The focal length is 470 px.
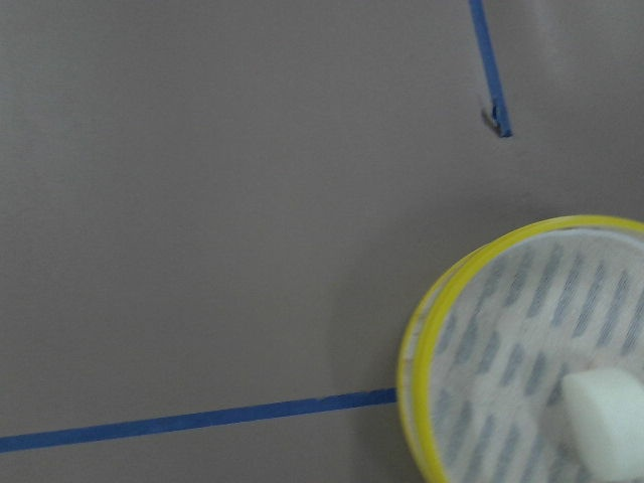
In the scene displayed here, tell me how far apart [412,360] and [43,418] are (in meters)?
0.254

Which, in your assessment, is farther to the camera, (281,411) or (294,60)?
(294,60)

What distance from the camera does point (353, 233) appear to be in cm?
33.9

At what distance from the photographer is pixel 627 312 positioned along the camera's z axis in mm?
302

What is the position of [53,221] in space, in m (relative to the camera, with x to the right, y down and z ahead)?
(-0.197, -0.016, 0.343)

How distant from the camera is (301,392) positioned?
12.68 inches

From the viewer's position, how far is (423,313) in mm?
304

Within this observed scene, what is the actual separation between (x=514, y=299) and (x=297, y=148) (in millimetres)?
186

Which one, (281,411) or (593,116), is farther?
(593,116)

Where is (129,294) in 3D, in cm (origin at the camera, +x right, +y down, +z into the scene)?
(-13.8, 3.6, 33.5)

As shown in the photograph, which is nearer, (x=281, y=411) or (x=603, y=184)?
(x=281, y=411)

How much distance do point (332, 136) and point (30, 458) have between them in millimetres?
310

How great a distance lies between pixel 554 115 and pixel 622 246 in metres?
0.116

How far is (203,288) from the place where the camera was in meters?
0.335

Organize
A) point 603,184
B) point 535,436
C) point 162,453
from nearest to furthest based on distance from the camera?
1. point 535,436
2. point 162,453
3. point 603,184

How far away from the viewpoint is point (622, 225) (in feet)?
0.905

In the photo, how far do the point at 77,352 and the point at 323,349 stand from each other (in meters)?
0.173

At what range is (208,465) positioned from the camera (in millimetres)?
315

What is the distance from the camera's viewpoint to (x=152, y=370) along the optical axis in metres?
0.326

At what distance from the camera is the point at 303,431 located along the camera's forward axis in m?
0.318

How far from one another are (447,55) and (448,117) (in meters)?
0.051

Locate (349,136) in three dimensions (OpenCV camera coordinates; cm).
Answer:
(2.0, -8.1, 35.3)

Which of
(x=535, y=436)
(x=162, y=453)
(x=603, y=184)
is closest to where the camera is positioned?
(x=535, y=436)
